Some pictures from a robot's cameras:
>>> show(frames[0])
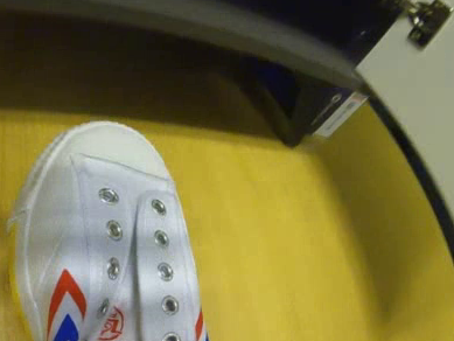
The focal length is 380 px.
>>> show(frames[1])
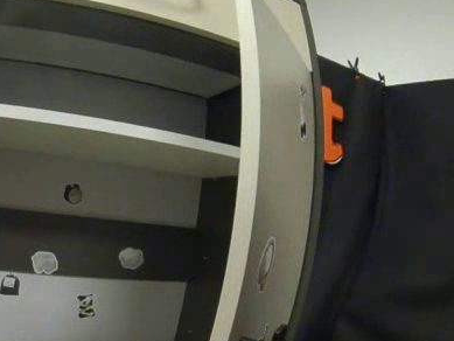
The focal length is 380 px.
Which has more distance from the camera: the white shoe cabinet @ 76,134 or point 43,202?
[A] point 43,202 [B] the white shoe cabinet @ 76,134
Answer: A
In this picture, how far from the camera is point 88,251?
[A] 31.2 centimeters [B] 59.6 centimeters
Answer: B
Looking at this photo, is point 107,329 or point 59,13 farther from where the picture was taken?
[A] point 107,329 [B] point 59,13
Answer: A
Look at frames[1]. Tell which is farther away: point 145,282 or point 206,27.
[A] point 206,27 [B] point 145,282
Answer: B
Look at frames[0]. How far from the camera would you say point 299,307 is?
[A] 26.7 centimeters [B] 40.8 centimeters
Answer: A
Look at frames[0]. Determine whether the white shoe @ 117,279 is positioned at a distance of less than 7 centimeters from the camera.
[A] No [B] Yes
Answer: A
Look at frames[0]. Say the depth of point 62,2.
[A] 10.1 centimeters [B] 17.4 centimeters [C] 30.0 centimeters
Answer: B
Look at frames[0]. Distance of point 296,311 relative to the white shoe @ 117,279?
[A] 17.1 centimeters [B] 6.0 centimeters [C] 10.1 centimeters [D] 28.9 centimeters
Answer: A
